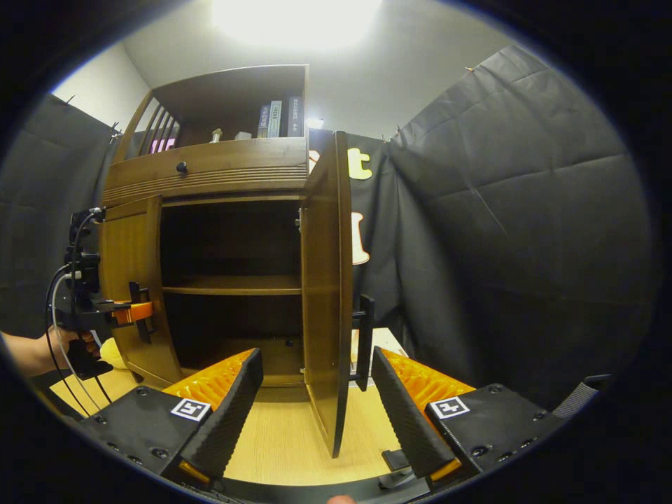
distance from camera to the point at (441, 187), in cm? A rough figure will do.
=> ~85cm
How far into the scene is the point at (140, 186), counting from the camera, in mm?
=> ~364mm
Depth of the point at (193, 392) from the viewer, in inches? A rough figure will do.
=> ~3in
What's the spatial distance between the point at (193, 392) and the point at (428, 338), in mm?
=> ~1042mm
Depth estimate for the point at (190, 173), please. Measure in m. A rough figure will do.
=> ~0.40m
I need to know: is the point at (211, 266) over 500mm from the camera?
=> yes
